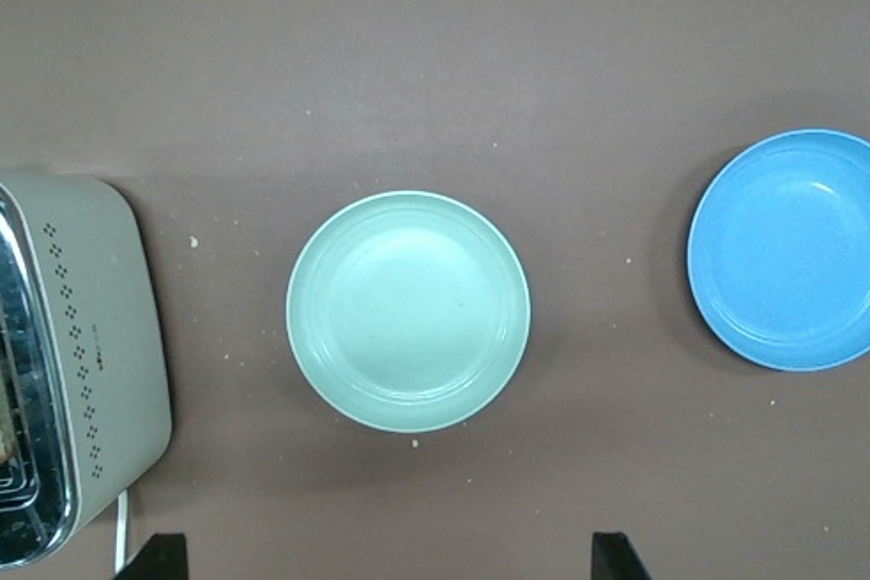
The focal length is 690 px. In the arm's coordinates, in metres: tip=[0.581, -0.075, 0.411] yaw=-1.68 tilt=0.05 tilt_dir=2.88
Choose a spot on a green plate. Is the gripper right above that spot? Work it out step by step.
Green plate: pixel (407, 289)
Where the gripper would land: (427, 296)
Offset right in the image ≈ -0.016 m
Offset up in the image ≈ 0.006 m
Image right, in the arm's axes = (cos(yaw), sin(yaw)) = (cos(-1.68), sin(-1.68)) = (-0.109, -0.994)
Image up, in the arm's axes = (-sin(yaw), cos(yaw)) = (0.994, -0.109)
Move = offset right · image right + offset up · image up = -0.016 · (-0.109, -0.994) + 0.006 · (0.994, -0.109) = (0.008, 0.015) m
Goal = tip + move = (0.581, -0.075) + (0.008, 0.015) = (0.589, -0.060) m
Length of the move = √(0.008² + 0.015²) = 0.017 m
Lined up (within 0.02 m)? 0.017 < 0.02, so yes
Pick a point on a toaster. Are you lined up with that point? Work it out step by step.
Toaster: pixel (50, 246)
Where the gripper would land: (427, 296)
Offset right in the image ≈ -0.232 m
Offset up in the image ≈ 0.057 m
Image right, in the arm's axes = (cos(yaw), sin(yaw)) = (cos(-1.68), sin(-1.68)) = (-0.109, -0.994)
Image up, in the arm's axes = (-sin(yaw), cos(yaw)) = (0.994, -0.109)
Move = offset right · image right + offset up · image up = -0.232 · (-0.109, -0.994) + 0.057 · (0.994, -0.109) = (0.082, 0.224) m
Goal = tip + move = (0.581, -0.075) + (0.082, 0.224) = (0.663, 0.149) m
Length of the move = √(0.082² + 0.224²) = 0.239 m
Lined up (within 0.02 m)? 0.239 ≥ 0.02, so no
